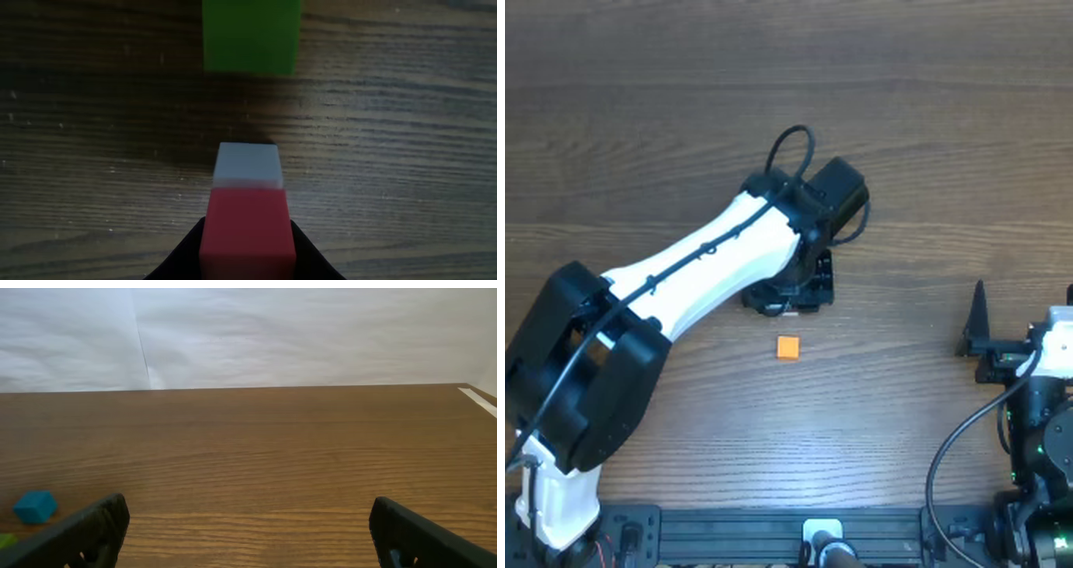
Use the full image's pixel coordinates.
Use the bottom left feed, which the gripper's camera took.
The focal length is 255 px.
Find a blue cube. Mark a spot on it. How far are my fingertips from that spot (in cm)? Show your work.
Where the fingertips would meet: at (248, 508), depth ≈ 9.9 cm
Blue cube: at (35, 507), depth ≈ 29.1 cm
Ahead = object depth - fingertip depth = 29.1 - 9.9 = 19.2 cm
Right of the fingertips ≈ -24.5 cm
Down from the fingertips ≈ 5.8 cm
Total distance = √(ahead² + right² + down²) = √(19.2² + (-24.5)² + 5.8²) = 31.7 cm
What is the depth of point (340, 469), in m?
0.379
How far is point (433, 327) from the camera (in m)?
0.573
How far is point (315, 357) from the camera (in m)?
0.603
